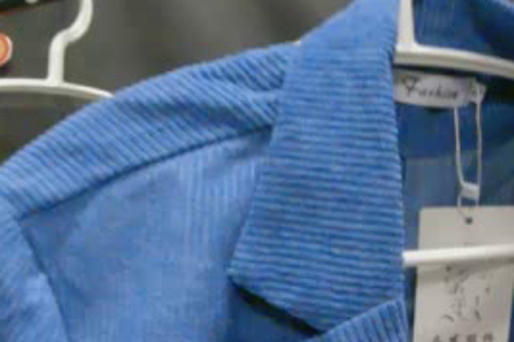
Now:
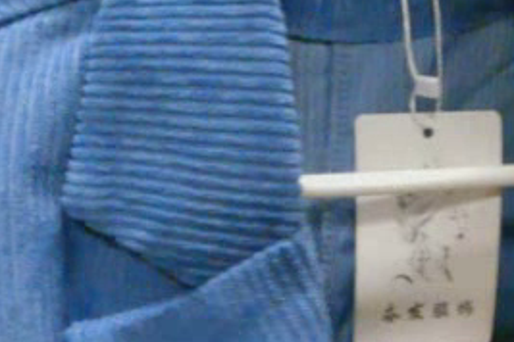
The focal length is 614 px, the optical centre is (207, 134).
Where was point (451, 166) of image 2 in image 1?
[485, 243]
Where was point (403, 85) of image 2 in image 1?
[452, 187]
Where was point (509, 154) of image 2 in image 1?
out of view
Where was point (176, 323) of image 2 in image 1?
out of view
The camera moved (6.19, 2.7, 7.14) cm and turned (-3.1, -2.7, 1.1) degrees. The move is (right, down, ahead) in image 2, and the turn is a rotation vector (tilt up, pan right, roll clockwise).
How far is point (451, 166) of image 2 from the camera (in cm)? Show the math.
Match in image 1: (485, 243)
Lens distortion: too large to triangulate
Depth by eye ≈ 17.4 cm
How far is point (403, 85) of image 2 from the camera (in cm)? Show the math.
Match in image 1: (452, 187)
Lens distortion: too large to triangulate
Depth by eye ≈ 17.9 cm
